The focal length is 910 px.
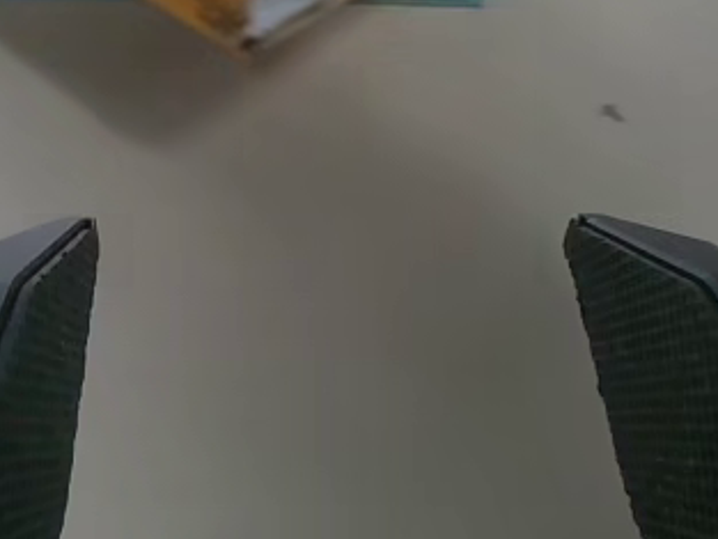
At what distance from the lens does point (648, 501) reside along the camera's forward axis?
0.296 feet

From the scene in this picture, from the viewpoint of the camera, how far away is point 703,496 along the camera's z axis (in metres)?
0.080

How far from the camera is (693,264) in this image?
0.282ft

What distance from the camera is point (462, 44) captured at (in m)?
0.330

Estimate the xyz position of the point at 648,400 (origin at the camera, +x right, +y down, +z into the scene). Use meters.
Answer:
(0.027, 0.012, 0.090)

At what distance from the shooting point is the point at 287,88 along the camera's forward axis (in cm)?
30.2

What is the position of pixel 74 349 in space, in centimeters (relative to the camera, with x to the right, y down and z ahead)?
(-2.9, 0.8, 9.1)

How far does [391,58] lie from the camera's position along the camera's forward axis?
1.050ft

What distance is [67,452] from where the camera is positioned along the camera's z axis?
8.7cm

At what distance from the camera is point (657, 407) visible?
8.8cm

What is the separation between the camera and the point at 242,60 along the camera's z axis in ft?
1.010

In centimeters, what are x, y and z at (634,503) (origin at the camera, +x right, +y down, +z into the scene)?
(2.6, 2.2, 9.3)
